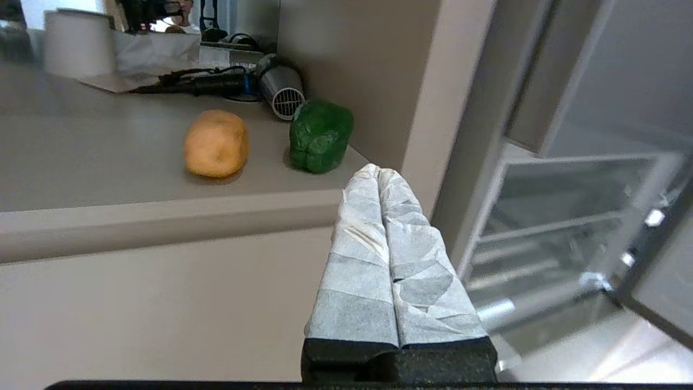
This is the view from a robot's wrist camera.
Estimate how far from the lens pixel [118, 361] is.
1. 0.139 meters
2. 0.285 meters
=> 2
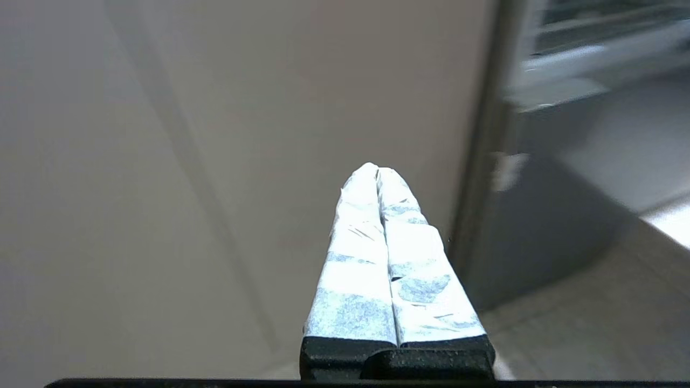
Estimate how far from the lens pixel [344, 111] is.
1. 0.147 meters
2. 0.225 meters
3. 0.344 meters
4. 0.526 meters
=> 4
